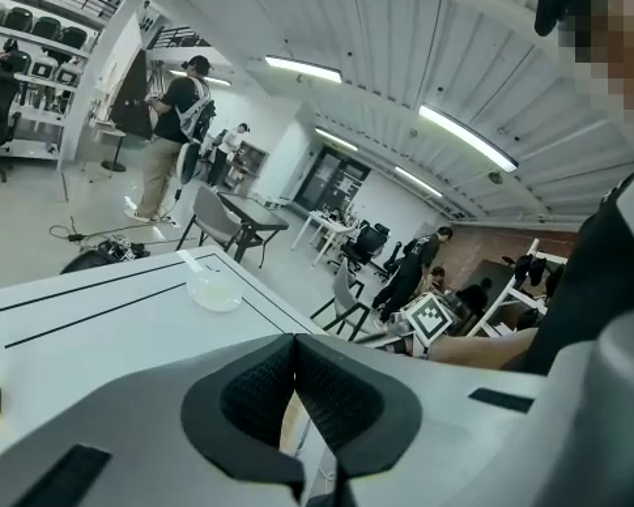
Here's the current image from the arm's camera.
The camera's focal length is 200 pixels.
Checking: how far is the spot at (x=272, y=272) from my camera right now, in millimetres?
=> 2632mm
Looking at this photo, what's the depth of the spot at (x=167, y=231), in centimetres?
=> 182.7cm
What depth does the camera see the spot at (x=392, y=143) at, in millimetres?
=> 4116mm
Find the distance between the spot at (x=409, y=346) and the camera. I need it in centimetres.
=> 30.6cm
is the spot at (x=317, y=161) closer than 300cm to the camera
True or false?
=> False
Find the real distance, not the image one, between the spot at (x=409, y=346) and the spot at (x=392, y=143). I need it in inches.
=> 194.7in
